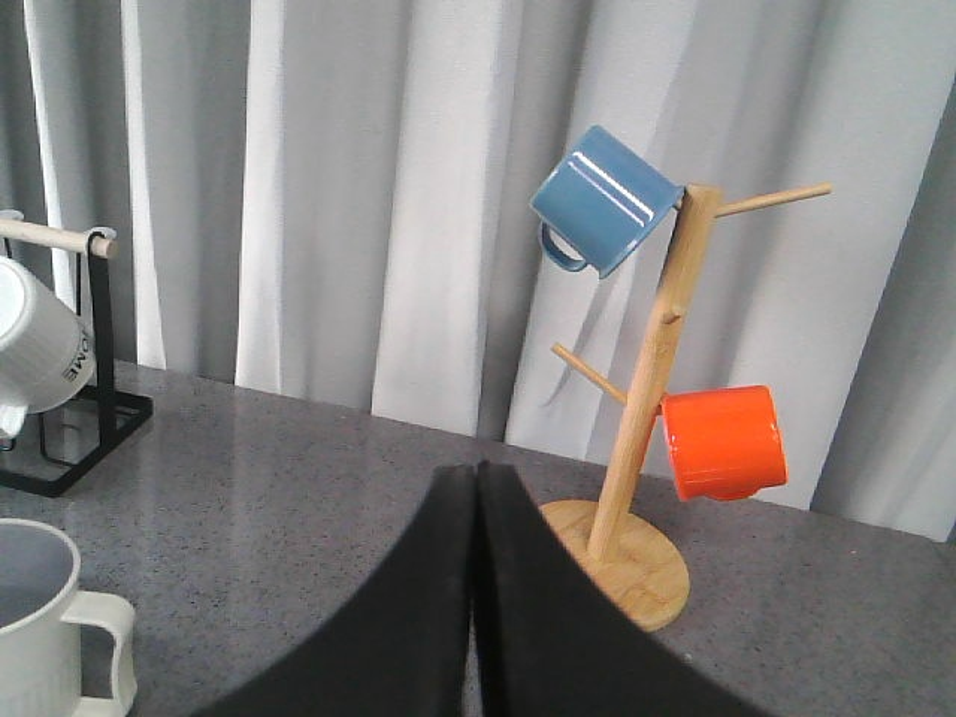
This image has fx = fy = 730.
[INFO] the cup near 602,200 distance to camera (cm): 43.0
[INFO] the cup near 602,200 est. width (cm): 6.6
